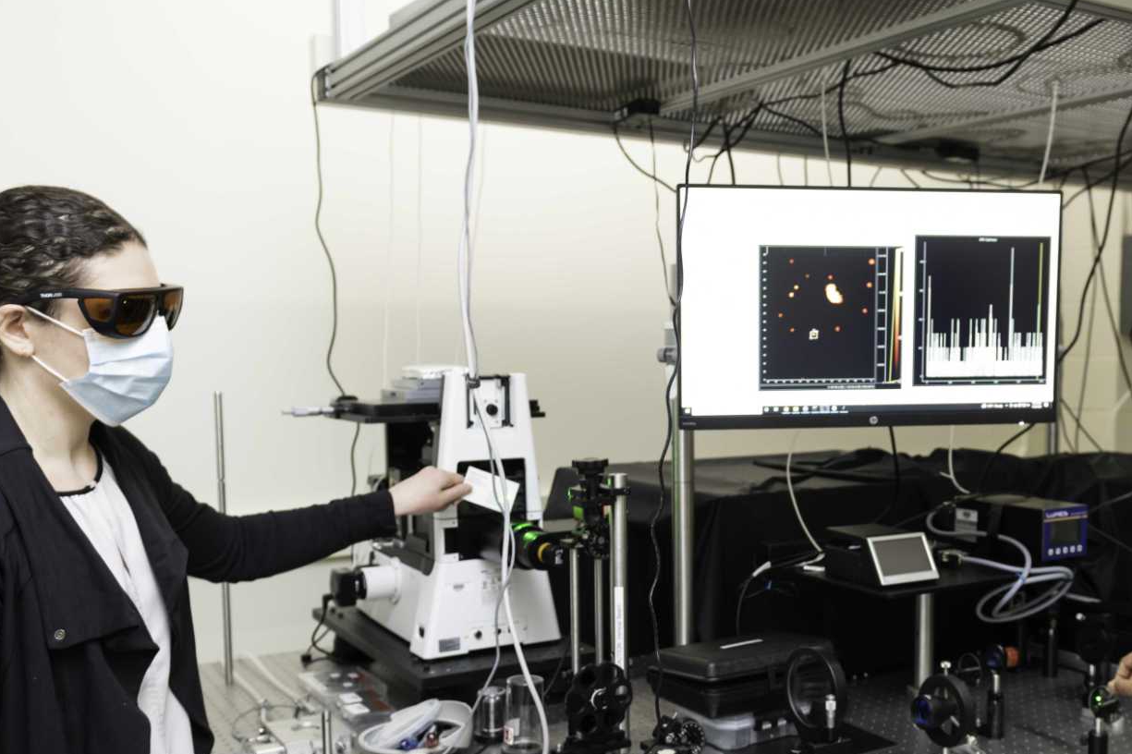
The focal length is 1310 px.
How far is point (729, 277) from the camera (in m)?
1.71
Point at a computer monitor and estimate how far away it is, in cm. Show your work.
Location: (868, 305)
Edge pixels: (679, 312), (1052, 301)
Apparent size = sqrt((1052 - 679)**2 + (312 - 301)**2) = 373 px
Real size ~ 51.1 cm
Distance = focal length * real size / apparent size = 1310 * 51.1 / 373 = 179.5 cm
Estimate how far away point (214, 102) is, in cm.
257.1
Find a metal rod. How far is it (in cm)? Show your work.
Location: (225, 510)
Edge pixels: (217, 392), (228, 687)
Apparent size = sqrt((228 - 217)**2 + (687 - 392)**2) = 295 px
Real size ~ 47.2 cm
Distance = focal length * real size / apparent size = 1310 * 47.2 / 295 = 209.6 cm
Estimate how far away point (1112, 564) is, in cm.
222.0
